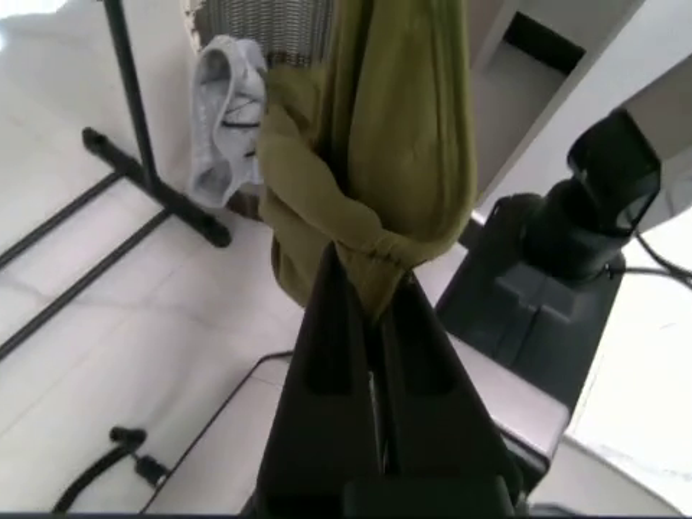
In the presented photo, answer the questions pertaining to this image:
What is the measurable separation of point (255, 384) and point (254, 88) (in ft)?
1.210

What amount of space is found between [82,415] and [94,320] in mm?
169

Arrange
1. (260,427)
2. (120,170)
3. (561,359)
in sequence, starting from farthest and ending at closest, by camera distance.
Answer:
(120,170)
(260,427)
(561,359)

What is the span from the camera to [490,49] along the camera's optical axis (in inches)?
52.87

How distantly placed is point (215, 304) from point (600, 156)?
0.706 metres

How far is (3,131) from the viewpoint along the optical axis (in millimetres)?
968

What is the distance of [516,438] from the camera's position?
15.82 inches

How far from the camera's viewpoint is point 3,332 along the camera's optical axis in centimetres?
78.3

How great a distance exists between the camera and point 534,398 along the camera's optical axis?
0.425 m

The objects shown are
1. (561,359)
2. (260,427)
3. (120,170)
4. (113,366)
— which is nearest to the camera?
(561,359)

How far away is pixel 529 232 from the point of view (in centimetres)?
49.5

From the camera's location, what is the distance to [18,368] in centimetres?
76.2

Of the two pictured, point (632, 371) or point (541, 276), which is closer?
point (541, 276)

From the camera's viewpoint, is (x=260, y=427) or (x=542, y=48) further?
(x=542, y=48)

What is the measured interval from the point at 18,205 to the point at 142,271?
11.56 inches

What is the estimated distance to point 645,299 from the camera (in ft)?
3.720

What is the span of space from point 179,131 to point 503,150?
2.734 feet

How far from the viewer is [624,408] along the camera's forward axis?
982mm

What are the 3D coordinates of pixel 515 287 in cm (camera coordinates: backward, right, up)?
(-48.6, 17.3, -2.9)

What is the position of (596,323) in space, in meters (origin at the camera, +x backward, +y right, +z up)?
(-0.483, 0.252, -0.065)

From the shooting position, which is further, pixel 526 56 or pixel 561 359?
pixel 526 56

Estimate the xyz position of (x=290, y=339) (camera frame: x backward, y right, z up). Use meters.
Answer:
(-0.895, -0.107, -0.154)

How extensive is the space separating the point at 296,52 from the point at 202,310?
61.1 centimetres
